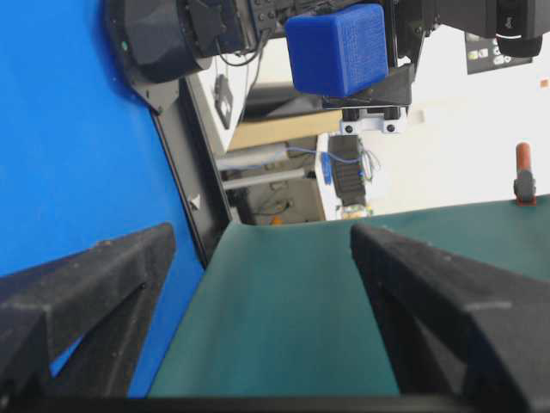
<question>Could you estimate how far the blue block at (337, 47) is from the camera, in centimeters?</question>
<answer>The estimated depth of the blue block at (337, 47) from the camera is 28.4 centimeters.</answer>
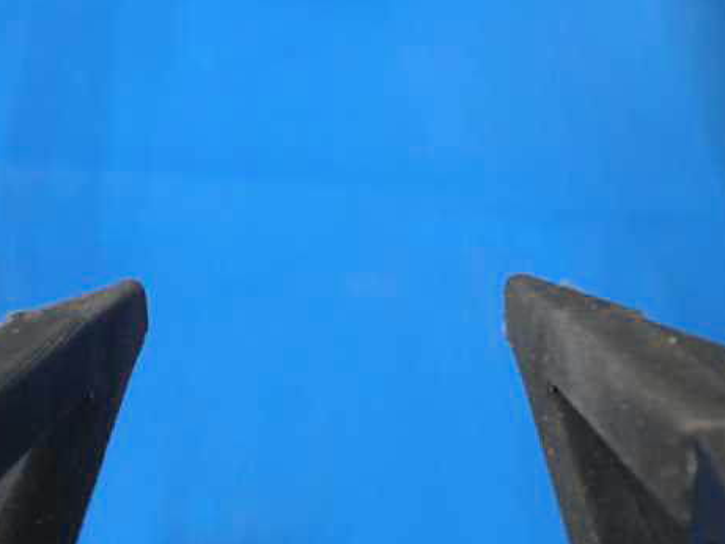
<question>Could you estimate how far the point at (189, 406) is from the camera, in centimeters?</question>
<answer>The estimated depth of the point at (189, 406) from the camera is 48.8 centimeters.</answer>
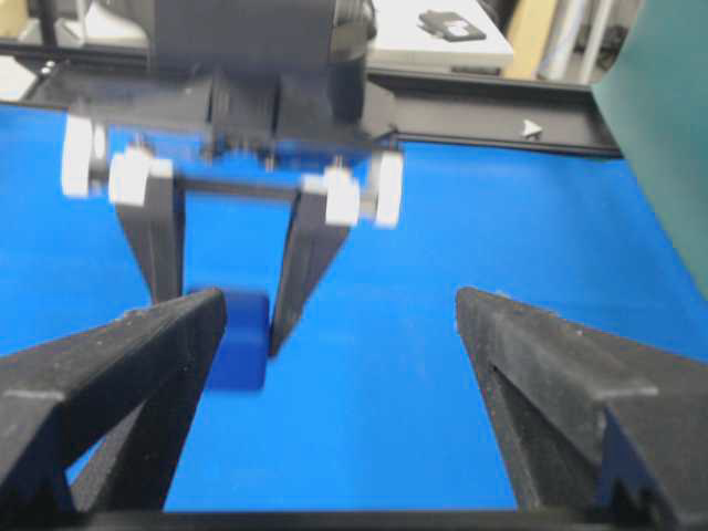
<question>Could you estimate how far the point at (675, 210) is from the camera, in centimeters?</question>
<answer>The estimated depth of the point at (675, 210) from the camera is 69.1 centimeters.</answer>
